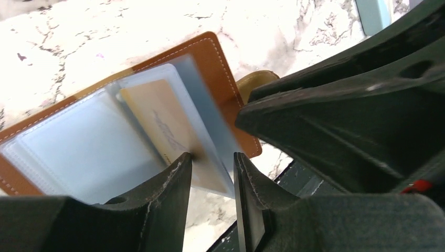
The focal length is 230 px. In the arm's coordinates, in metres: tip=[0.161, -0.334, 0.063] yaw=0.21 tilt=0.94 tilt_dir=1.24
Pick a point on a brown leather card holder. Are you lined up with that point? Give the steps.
Brown leather card holder: at (212, 58)
Where the gripper would land if lowered vertically: (213, 157)
Error right in the picture: about 0.022 m
Error up in the picture: about 0.071 m
Picture right, in the arm's axes = (cos(yaw), sin(yaw)) = (cos(0.21), sin(0.21)) = (0.978, 0.208)
Picture up, in the arm's axes = (-sin(yaw), cos(yaw)) = (-0.208, 0.978)
Move = error right * picture right + error up * picture up = 0.022 * (0.978, 0.208) + 0.071 * (-0.208, 0.978) = (0.007, 0.074) m
New position = tip + move = (0.161, -0.334) + (0.007, 0.074) = (0.168, -0.260) m
Distance to move = sqrt(0.007^2 + 0.074^2) = 0.074 m
Lined up (within 0.02 m)? 0.074 >= 0.02, so no
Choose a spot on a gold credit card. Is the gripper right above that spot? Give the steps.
Gold credit card: at (158, 120)
Where the gripper would land if lowered vertically: (213, 157)
Error right in the picture: about -0.029 m
Error up in the picture: about 0.024 m
Picture right, in the arm's axes = (cos(yaw), sin(yaw)) = (cos(0.21), sin(0.21)) = (0.978, 0.208)
Picture up, in the arm's axes = (-sin(yaw), cos(yaw)) = (-0.208, 0.978)
Move = error right * picture right + error up * picture up = -0.029 * (0.978, 0.208) + 0.024 * (-0.208, 0.978) = (-0.033, 0.017) m
New position = tip + move = (0.161, -0.334) + (-0.033, 0.017) = (0.128, -0.317) m
Distance to move = sqrt((-0.033)^2 + 0.017^2) = 0.037 m
Lined up (within 0.02 m)? 0.037 >= 0.02, so no
